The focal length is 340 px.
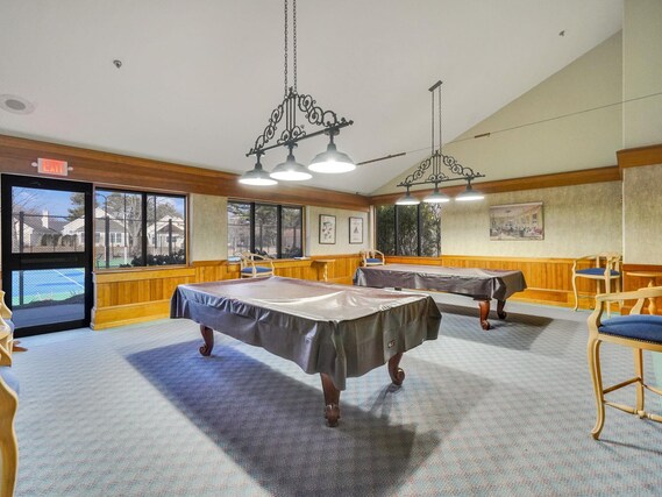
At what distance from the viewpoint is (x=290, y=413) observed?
2453mm

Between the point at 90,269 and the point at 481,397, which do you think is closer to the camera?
the point at 481,397

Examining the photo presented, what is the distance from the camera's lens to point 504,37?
496 cm

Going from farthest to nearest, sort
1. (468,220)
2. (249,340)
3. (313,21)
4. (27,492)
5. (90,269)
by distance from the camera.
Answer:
(468,220) → (90,269) → (313,21) → (249,340) → (27,492)

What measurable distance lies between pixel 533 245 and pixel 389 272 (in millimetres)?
3489

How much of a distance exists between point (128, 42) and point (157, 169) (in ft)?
7.36

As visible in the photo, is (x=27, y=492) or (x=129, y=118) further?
(x=129, y=118)

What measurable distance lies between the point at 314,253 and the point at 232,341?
13.7 ft

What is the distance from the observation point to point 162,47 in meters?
3.58

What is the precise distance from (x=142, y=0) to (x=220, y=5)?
0.68 m

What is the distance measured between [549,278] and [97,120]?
7.80m

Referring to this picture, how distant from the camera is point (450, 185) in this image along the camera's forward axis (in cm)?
781

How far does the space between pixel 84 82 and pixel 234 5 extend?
1885mm

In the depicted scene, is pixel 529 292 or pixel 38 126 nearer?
pixel 38 126

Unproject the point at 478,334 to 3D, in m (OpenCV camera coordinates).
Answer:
(1.93, 1.12, 4.36)

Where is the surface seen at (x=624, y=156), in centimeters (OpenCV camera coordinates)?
(410, -128, 466)

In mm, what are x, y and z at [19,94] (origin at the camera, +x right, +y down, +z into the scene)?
(-3371, -1661, 3690)

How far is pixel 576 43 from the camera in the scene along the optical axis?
5.62 m

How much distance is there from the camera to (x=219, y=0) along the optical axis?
3.25 m

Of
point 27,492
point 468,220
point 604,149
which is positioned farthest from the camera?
point 468,220

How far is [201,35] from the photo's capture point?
356 cm

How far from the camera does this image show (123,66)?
369 centimetres

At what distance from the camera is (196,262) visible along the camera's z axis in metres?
5.89
